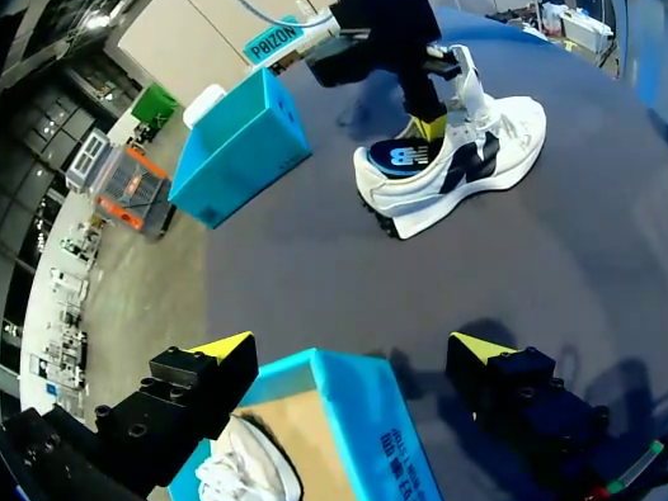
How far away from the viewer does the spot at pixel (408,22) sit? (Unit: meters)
0.145 m
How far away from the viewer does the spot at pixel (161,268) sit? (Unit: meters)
2.508 m
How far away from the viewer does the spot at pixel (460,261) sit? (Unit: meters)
0.288 m
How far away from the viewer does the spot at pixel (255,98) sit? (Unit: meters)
0.701 m
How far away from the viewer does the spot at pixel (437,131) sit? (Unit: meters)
0.251 m
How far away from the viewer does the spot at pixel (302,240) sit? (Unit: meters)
0.433 m
